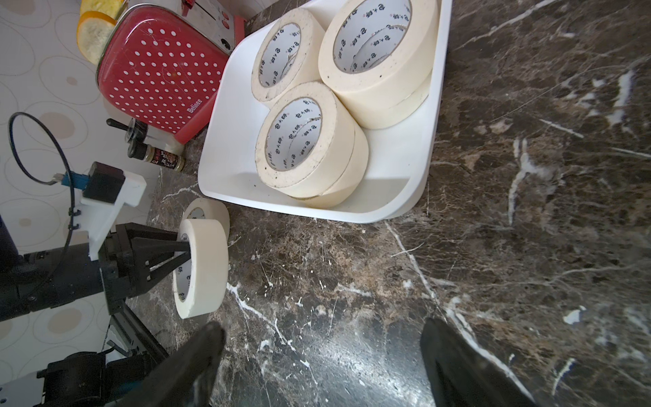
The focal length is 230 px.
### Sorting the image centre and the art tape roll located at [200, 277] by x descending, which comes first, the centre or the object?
the centre

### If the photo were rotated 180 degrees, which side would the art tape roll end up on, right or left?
right

